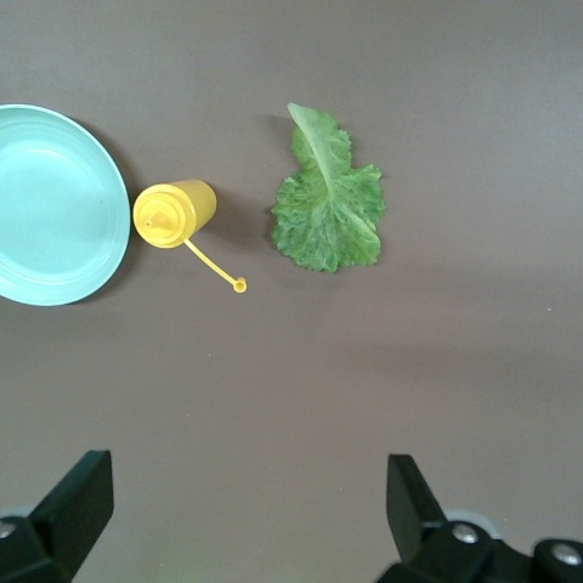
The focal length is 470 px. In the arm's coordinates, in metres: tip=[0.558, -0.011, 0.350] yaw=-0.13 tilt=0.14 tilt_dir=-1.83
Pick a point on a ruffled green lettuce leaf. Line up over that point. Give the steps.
Ruffled green lettuce leaf: pixel (327, 214)
Going straight down, the gripper lands at: (277, 266)
Offset right in the image ≈ 0.052 m
Offset up in the image ≈ 0.057 m
Image right, in the arm's axes = (cos(yaw), sin(yaw)) = (cos(-0.13), sin(-0.13)) = (0.992, -0.130)
Image up, in the arm's axes = (-sin(yaw), cos(yaw)) = (0.130, 0.992)
Move = offset right × image right + offset up × image up = 0.052 × (0.992, -0.130) + 0.057 × (0.130, 0.992) = (0.059, 0.050) m
New position = tip + move = (0.558, -0.011) + (0.059, 0.050) = (0.617, 0.039) m
Distance to move = √(0.059² + 0.050²) = 0.077 m
Already lined up (within 0.02 m)? 0.077 ≥ 0.02, so no
